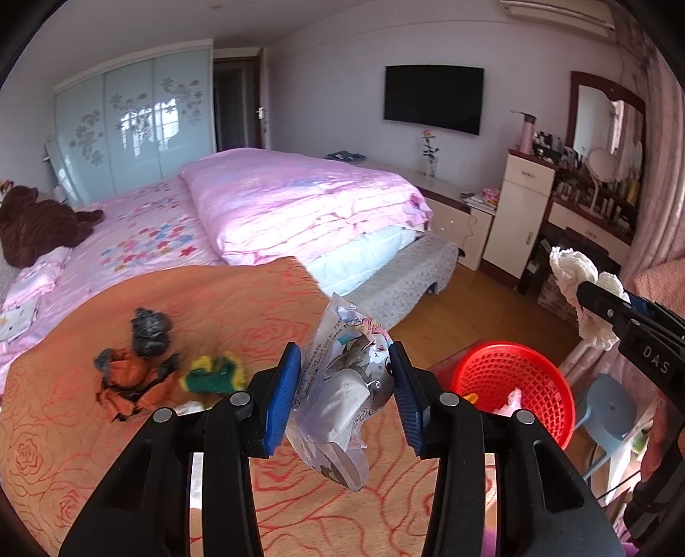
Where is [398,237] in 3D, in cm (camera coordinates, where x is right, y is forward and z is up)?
(21.7, 99.9, 18.7)

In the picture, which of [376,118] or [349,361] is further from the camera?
[376,118]

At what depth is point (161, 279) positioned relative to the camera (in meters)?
0.386

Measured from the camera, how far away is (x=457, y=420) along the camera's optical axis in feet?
0.208

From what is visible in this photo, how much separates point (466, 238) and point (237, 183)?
130.7cm

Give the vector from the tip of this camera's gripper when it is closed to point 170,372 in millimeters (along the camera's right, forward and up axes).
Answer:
(-165, 74, -48)

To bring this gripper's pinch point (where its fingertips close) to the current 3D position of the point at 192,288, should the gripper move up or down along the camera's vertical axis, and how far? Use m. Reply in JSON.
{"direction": "up", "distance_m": 0.030}

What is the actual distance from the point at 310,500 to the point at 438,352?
960 millimetres

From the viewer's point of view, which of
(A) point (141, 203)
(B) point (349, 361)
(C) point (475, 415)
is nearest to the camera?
(C) point (475, 415)

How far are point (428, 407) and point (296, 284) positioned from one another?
0.319 m

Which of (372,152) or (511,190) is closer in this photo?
(511,190)

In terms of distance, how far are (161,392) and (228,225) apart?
1.704 ft

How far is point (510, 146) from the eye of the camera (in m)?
1.297

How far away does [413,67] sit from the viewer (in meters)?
1.487

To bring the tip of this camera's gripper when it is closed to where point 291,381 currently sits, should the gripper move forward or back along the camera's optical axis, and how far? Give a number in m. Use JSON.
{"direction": "back", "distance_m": 0.035}

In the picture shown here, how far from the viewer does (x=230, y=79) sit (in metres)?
2.681

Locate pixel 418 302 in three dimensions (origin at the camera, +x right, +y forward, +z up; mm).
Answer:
(367, 1247, -82)

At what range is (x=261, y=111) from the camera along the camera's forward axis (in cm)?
291.7

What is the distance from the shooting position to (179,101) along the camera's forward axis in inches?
86.42

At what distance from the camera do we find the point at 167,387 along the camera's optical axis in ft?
0.650

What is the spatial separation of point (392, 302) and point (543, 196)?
0.980 metres

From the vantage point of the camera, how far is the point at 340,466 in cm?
8.4

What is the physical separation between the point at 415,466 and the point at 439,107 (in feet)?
6.880

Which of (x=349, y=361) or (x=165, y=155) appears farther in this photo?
(x=165, y=155)

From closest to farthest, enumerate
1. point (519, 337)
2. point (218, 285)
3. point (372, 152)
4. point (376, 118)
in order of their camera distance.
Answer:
1. point (218, 285)
2. point (519, 337)
3. point (376, 118)
4. point (372, 152)

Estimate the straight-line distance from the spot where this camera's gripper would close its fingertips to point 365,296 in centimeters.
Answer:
76.8

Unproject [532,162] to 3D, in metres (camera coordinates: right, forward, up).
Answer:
(0.958, 0.966, 0.622)
